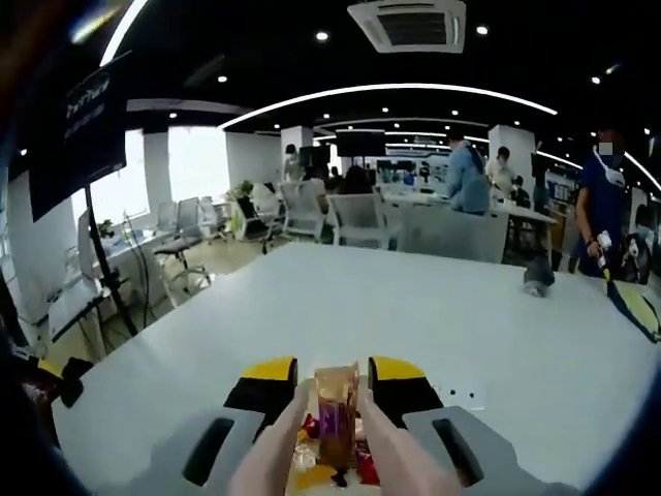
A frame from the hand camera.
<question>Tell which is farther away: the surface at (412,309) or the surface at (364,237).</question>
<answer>surface at (364,237)</answer>
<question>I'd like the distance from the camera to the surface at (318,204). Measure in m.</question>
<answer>1.98</answer>
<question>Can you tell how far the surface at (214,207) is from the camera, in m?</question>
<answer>3.72</answer>
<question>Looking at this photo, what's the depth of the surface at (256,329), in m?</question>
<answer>0.44</answer>
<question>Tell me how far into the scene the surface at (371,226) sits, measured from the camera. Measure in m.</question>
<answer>1.71</answer>
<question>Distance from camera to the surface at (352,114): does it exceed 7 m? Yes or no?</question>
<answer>No.</answer>
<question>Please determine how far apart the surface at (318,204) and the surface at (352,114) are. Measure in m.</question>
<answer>4.43</answer>
